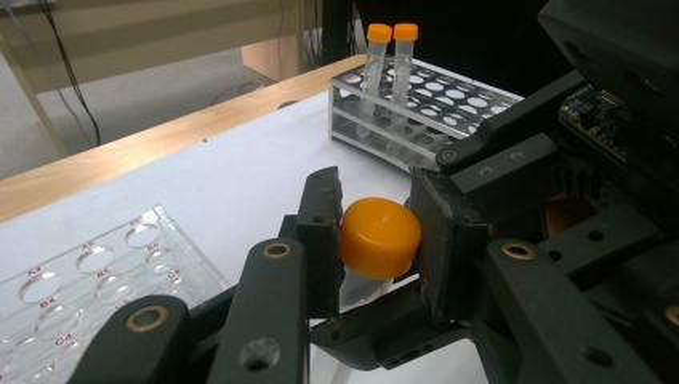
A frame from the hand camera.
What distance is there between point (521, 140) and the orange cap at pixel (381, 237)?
Somewhere around 0.067 m.
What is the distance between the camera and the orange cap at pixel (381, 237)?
0.088 m, roughly.
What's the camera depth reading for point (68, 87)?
Point (68, 87) sits about 1.299 m away.
